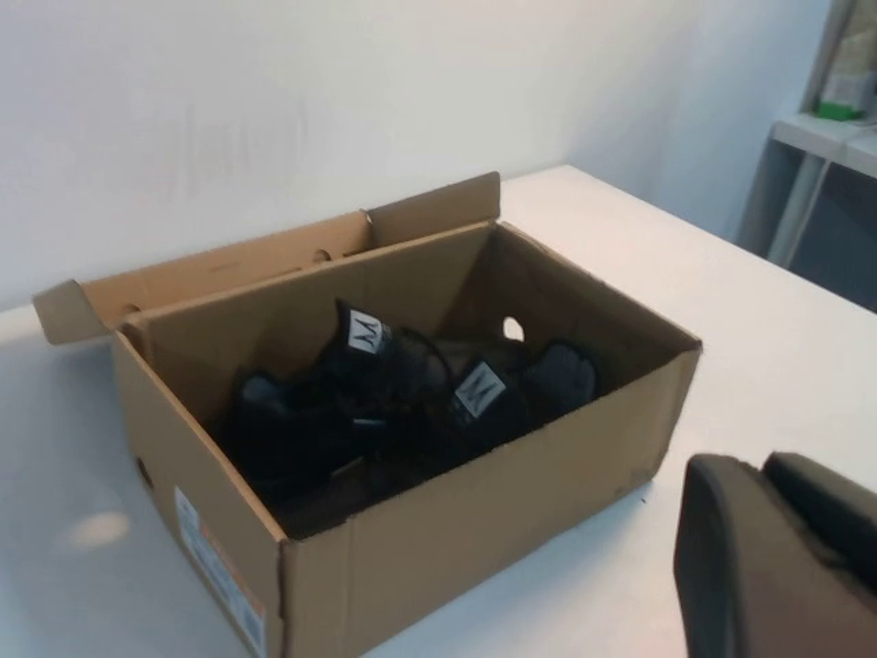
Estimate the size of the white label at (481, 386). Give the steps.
Physical span ≈ 2.9 cm
Opposite edges: (463, 405), (495, 373)
Apparent span = √((495 − 463)² + (405 − 373)²) = 45 px
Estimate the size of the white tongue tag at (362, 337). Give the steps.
Physical span ≈ 2.4 cm
Opposite edges: (359, 350), (369, 316)
Apparent span = √((369 − 359)² + (350 − 316)²) = 35 px
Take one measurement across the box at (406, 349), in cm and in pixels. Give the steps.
Physical span ≈ 33.6 cm
Opposite edges: (155, 502), (560, 256)
Apparent span = √((560 − 155)² + (502 − 256)²) = 474 px
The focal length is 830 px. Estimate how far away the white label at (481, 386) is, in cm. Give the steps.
Distance = focal length × physical span / apparent span = 830 × 2.9 / 45 = 53.5 cm
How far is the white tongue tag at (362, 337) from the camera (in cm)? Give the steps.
Distance = focal length × physical span / apparent span = 830 × 2.4 / 35 = 56.9 cm
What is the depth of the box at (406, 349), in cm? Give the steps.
Distance = focal length × physical span / apparent span = 830 × 33.6 / 474 = 58.8 cm
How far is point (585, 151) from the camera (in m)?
1.12
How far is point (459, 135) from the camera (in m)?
0.96
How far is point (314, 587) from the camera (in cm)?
40.8
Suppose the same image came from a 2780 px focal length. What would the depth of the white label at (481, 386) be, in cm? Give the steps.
Distance = focal length × physical span / apparent span = 2780 × 2.9 / 45 = 179.2 cm
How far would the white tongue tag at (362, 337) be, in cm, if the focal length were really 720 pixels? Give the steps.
Distance = focal length × physical span / apparent span = 720 × 2.4 / 35 = 49.4 cm
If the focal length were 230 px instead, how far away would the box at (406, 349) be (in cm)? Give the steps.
Distance = focal length × physical span / apparent span = 230 × 33.6 / 474 = 16.3 cm
